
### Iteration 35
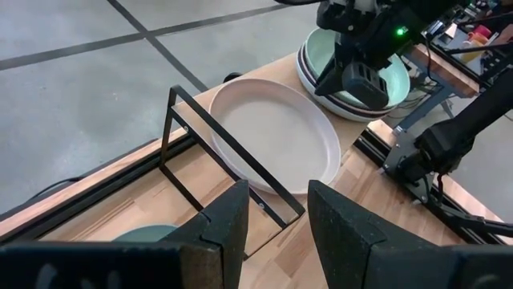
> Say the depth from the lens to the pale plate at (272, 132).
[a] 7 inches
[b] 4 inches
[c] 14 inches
c

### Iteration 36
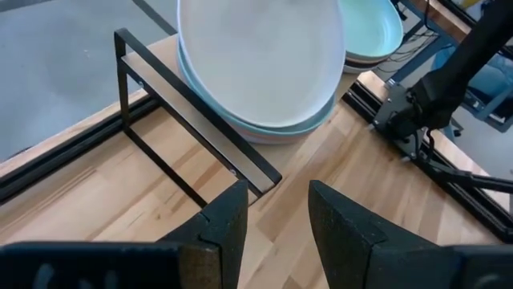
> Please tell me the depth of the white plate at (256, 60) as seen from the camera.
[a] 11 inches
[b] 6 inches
a
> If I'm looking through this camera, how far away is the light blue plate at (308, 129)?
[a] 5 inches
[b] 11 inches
b
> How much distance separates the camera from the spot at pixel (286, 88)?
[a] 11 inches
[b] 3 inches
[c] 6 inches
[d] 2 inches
a
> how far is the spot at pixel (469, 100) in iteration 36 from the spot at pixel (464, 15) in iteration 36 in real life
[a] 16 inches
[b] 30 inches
b
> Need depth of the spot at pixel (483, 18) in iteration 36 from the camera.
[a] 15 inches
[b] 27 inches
a
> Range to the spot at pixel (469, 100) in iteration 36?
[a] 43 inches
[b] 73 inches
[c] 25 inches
b
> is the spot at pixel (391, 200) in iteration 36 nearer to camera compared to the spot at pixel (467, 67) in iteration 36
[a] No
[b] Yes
a
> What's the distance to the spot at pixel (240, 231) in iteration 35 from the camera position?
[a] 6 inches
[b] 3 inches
b
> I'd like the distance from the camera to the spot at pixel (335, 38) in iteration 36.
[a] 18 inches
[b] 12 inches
b
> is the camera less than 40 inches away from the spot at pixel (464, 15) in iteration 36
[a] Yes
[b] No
b
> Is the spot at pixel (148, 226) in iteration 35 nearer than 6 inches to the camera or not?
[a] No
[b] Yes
a
